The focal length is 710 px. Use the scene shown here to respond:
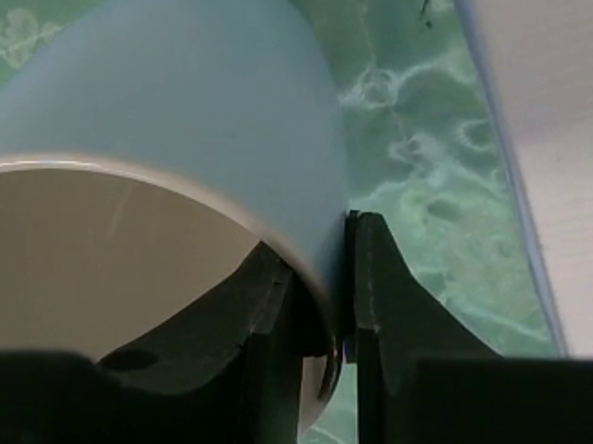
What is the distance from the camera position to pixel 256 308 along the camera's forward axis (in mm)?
95

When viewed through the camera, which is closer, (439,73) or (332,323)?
(332,323)

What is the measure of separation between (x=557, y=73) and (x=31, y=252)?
157 mm

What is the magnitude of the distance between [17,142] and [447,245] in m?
0.165

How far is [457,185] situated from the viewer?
0.761 ft

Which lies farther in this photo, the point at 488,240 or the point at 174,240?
the point at 488,240

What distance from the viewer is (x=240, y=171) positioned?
11.2cm

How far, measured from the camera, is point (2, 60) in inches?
9.59

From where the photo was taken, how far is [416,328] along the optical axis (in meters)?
0.086

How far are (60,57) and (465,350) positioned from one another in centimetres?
9.0

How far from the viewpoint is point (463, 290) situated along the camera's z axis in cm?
24.7

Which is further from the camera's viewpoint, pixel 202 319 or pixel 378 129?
pixel 378 129

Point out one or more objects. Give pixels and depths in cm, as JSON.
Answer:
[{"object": "cup", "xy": [155, 124], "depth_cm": 11.0}]

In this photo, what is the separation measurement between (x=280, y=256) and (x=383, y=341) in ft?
0.115

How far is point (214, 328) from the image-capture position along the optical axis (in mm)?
89

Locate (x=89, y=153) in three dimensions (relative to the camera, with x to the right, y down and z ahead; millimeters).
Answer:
(-29, -10, 102)

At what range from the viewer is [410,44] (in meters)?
0.213

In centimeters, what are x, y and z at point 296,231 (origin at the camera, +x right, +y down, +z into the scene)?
(0.0, 0.1, 11.4)
